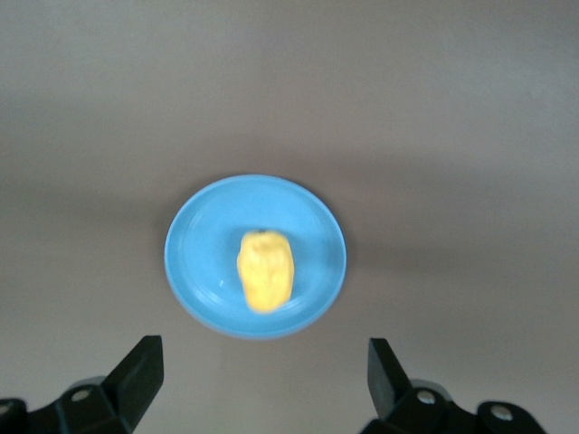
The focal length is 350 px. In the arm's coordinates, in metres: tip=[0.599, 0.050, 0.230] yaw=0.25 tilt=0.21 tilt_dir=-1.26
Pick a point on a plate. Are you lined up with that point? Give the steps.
Plate: pixel (236, 205)
Going straight down, the gripper lands at: (276, 204)
Error right in the picture ~ -0.044 m
Error up in the picture ~ 0.000 m
Picture right, in the arm's axes = (cos(yaw), sin(yaw)) = (cos(0.25), sin(0.25)) = (0.969, 0.247)
Picture up, in the arm's axes = (-sin(yaw), cos(yaw)) = (-0.247, 0.969)
Move = error right * picture right + error up * picture up = -0.044 * (0.969, 0.247) + 0.000 * (-0.247, 0.969) = (-0.043, -0.011) m
Goal = tip + move = (0.599, 0.050) + (-0.043, -0.011) = (0.556, 0.039) m
Length of the move = sqrt((-0.043)**2 + (-0.011)**2) = 0.044 m
Lined up (within 0.02 m)? 0.044 >= 0.02, so no
